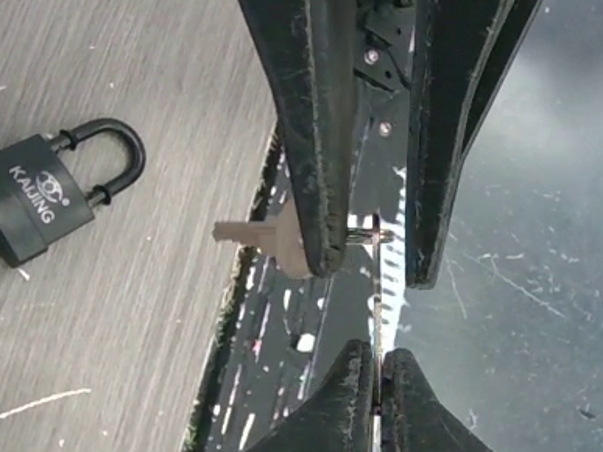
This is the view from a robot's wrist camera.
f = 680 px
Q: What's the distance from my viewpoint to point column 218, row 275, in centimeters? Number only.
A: 43.9
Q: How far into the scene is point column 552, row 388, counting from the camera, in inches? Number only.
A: 23.1
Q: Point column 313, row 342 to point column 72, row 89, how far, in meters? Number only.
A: 0.217
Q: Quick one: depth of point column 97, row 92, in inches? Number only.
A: 16.4
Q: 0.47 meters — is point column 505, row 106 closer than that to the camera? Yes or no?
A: No.
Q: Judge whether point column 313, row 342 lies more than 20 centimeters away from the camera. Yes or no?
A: Yes.
